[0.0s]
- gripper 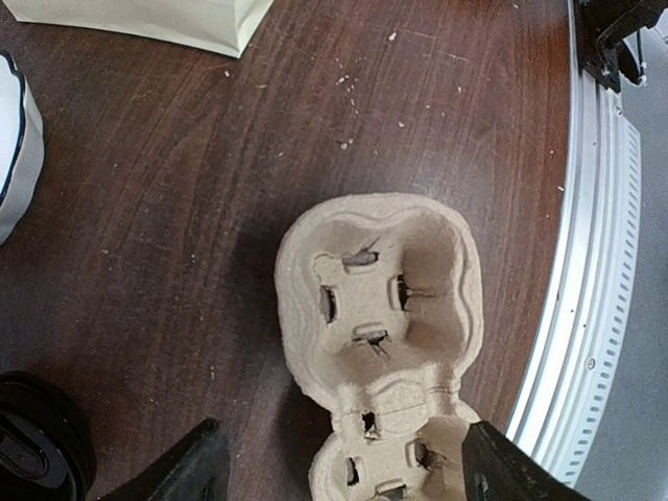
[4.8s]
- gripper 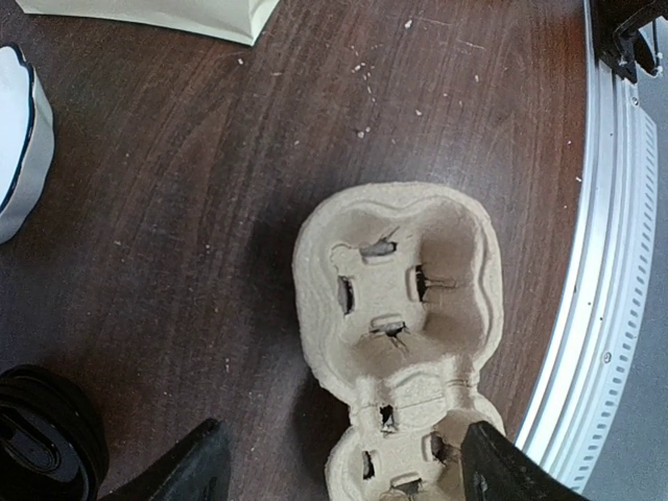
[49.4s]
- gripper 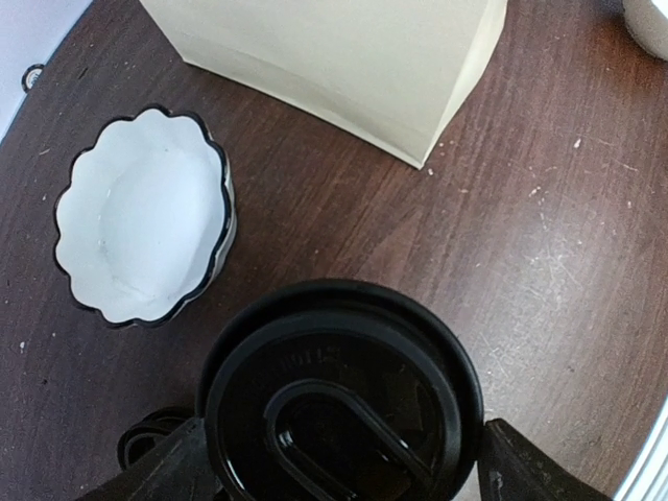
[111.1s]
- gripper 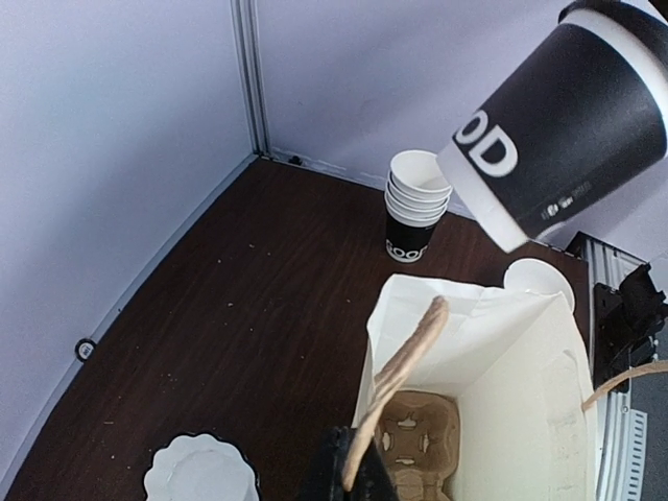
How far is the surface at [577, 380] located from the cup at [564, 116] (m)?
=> 0.174
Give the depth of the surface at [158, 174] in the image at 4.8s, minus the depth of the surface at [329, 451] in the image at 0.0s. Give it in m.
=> 0.024
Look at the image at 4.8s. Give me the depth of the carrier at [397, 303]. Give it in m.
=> 0.204
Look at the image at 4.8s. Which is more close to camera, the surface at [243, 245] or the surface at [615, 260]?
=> surface at [243, 245]
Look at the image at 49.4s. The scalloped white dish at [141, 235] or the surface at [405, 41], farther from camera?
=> scalloped white dish at [141, 235]
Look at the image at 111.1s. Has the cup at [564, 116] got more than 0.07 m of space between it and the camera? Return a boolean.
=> true
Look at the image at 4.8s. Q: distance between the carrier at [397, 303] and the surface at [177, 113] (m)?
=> 0.174
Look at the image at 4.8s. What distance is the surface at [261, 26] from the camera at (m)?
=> 0.188
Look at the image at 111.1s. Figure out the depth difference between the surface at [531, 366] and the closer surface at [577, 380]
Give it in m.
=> 0.057
